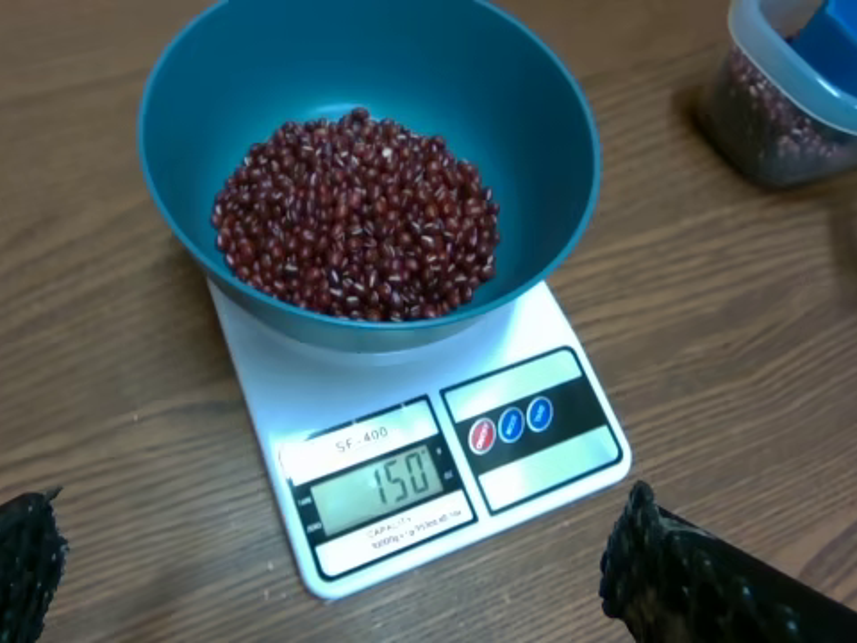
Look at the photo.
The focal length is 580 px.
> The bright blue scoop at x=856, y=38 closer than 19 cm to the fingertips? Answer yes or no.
No
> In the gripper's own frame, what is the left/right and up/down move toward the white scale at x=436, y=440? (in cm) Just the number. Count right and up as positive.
3.9, -8.0
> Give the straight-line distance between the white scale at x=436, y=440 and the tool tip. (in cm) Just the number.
15.7
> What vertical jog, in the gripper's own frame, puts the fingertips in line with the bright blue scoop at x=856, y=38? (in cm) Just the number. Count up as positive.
7.4
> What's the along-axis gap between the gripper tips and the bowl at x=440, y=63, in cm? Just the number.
21.9
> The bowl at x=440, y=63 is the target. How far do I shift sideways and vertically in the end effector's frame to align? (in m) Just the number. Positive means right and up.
0.043, 0.063
